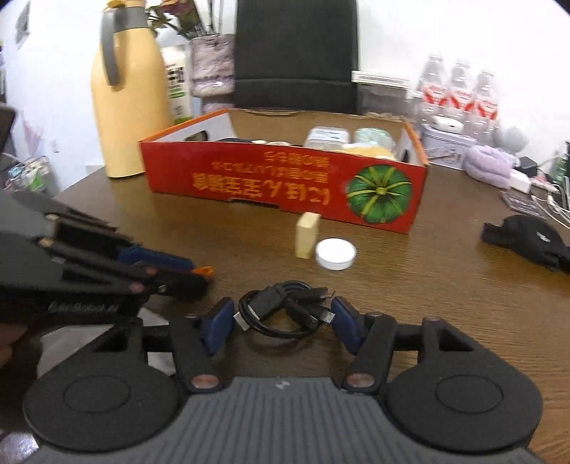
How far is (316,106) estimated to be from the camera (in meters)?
0.462

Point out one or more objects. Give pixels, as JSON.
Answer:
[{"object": "coiled black USB cable", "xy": [281, 309]}]

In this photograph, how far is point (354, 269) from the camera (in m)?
0.201

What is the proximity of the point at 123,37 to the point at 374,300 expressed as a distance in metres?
0.463

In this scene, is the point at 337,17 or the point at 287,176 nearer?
the point at 287,176

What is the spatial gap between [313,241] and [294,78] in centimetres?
39.3

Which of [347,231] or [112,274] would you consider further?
[347,231]

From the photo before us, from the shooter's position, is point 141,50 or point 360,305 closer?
point 360,305

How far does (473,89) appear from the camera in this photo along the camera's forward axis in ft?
1.239

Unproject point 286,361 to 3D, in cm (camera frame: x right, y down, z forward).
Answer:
(0.1, 6.9, 14.0)

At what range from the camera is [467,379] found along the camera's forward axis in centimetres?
4.7

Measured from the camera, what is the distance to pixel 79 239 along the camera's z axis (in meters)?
0.127

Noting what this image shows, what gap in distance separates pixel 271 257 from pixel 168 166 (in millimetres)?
177

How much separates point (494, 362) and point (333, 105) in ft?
1.610

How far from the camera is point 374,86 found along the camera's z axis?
386mm

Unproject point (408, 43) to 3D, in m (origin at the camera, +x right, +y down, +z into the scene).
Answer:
(0.260, -0.414, 0.403)

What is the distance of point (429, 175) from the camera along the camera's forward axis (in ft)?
1.202

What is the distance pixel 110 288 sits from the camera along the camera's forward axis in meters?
0.095
